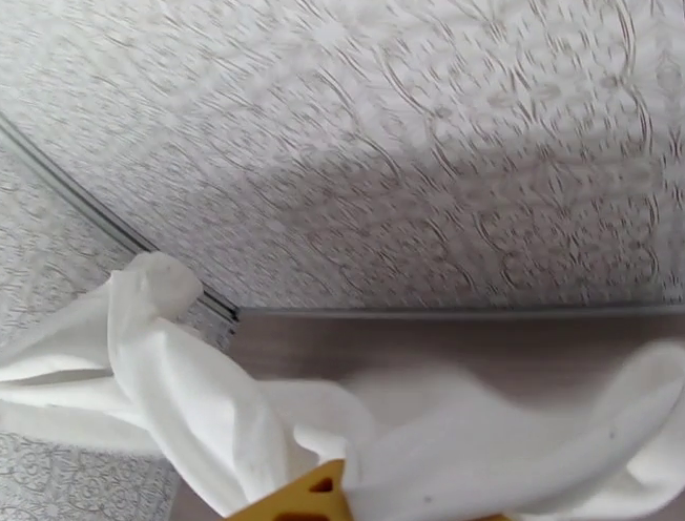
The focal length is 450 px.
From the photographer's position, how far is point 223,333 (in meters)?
0.933

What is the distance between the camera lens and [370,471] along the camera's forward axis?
8.1 centimetres

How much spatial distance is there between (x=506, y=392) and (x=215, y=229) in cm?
47.2

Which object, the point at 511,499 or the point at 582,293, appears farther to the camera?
the point at 582,293

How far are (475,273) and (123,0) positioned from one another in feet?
1.665

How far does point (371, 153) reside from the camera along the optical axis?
417 millimetres

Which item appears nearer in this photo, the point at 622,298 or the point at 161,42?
the point at 161,42

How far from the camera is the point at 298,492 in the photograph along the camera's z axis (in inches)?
2.95

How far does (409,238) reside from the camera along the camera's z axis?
525 millimetres

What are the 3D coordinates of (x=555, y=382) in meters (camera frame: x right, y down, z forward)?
(0.253, 0.148, 0.472)

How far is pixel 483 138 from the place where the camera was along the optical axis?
1.159 ft

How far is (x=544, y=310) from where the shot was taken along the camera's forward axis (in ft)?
1.758

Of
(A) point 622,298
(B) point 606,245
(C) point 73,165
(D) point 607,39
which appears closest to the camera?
(D) point 607,39

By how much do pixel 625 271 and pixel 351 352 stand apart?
423 mm

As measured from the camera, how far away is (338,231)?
0.558m

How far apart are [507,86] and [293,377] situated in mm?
577

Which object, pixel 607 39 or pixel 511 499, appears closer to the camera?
pixel 511 499

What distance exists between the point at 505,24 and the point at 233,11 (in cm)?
21.1

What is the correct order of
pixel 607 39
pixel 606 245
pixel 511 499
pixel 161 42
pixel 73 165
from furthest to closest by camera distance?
pixel 73 165 > pixel 606 245 > pixel 161 42 > pixel 607 39 > pixel 511 499

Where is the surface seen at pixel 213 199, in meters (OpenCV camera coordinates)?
(-0.175, -0.082, 0.578)

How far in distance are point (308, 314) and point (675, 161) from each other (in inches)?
25.01

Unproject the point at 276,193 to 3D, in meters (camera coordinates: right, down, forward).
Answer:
(-0.079, -0.079, 0.524)

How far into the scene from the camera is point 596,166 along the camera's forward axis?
0.331m
